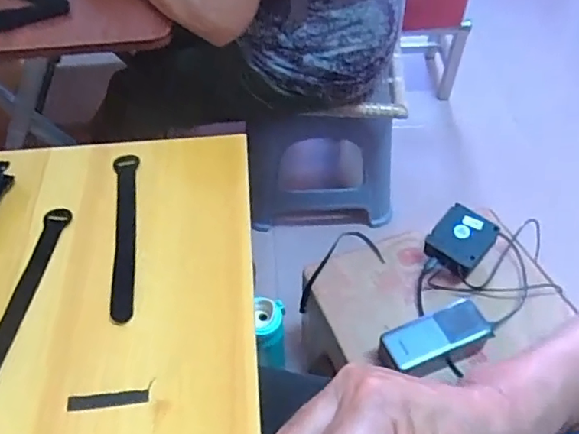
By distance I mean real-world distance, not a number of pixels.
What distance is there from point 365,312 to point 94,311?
405 millimetres

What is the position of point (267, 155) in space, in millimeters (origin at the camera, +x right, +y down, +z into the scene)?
(-41, -113, 991)

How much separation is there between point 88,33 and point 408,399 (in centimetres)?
57.5

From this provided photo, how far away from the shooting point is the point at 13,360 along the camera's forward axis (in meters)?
0.42

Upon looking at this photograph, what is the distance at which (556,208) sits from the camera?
1.62 m

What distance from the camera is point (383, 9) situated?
75.0 cm

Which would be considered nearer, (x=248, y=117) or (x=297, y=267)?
(x=248, y=117)

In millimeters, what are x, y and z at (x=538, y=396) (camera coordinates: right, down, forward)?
(129, 94, 290)

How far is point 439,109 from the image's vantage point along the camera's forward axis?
136.6 cm

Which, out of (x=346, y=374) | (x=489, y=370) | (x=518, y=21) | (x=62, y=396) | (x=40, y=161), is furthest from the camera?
(x=518, y=21)

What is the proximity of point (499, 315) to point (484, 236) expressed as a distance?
0.359ft

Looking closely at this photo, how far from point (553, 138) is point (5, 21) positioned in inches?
55.34

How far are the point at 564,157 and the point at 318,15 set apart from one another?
1.13 m

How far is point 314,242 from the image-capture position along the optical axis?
1.13 meters

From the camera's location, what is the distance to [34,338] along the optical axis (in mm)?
434

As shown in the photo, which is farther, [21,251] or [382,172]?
[382,172]

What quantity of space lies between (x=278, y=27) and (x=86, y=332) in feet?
1.66

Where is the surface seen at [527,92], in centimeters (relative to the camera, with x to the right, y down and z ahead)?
(66.4, -34.8, 156.1)

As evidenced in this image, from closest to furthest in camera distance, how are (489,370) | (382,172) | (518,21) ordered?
1. (489,370)
2. (382,172)
3. (518,21)

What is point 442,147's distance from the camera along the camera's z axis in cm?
141.1

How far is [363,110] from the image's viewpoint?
2.934ft

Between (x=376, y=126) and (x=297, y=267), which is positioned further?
(x=297, y=267)

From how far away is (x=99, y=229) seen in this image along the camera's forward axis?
498 mm
